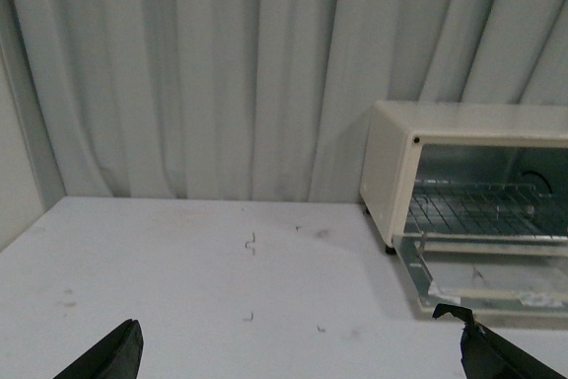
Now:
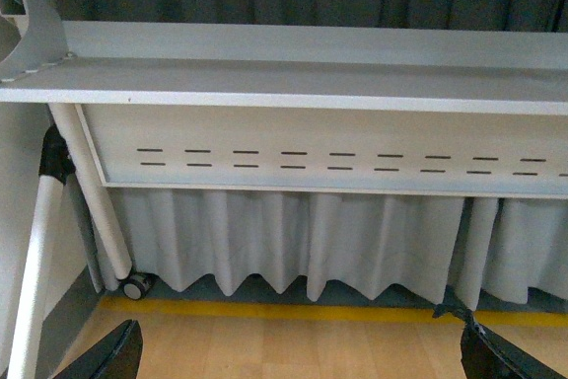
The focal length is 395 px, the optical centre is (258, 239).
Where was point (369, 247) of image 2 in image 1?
hidden
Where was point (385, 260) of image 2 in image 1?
hidden
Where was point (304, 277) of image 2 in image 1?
hidden
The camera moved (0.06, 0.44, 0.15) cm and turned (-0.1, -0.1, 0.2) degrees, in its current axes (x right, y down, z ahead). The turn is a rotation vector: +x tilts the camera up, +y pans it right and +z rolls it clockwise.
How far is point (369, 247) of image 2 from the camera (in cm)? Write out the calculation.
Match in image 1: hidden, so can't triangulate
Estimated depth ≈ 87.2 cm
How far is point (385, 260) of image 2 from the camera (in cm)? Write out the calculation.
Match in image 1: hidden, so can't triangulate
Estimated depth ≈ 88.9 cm
